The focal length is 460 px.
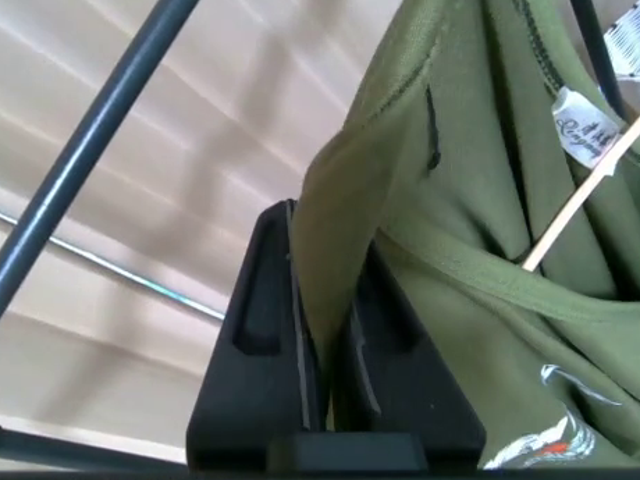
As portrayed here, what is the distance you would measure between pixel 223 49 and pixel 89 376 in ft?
1.481

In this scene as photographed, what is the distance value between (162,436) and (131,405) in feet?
0.288

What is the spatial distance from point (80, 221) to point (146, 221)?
0.078 metres

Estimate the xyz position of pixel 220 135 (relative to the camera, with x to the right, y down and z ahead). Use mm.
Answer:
(-132, -137, 581)

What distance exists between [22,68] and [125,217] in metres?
0.191

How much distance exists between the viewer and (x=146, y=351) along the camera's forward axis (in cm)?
59.5

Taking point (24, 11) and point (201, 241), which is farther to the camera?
point (201, 241)

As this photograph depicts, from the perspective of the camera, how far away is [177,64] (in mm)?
520

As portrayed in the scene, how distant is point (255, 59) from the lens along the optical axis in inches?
22.76

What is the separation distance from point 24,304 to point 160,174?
215 millimetres

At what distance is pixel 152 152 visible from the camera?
52.3cm

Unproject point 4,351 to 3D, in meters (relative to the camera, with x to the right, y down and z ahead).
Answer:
(-0.370, 0.131, 0.492)

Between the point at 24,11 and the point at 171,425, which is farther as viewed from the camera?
the point at 171,425

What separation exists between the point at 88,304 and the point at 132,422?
208 mm

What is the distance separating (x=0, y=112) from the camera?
0.411 metres

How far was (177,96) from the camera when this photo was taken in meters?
0.533

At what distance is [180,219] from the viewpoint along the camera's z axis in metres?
0.573

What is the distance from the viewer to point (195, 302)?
0.625 m

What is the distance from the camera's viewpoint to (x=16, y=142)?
43.0 cm

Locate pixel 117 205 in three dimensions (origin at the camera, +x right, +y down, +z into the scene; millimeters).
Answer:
(-243, -42, 518)
